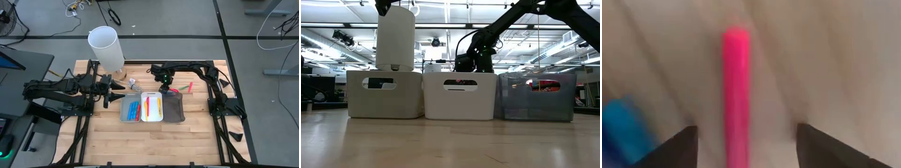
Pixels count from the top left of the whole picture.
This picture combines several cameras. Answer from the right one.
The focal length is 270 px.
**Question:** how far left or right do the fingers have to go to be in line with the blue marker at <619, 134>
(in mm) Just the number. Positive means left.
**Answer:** 53

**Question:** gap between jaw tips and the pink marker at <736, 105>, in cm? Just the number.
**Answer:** 1.6

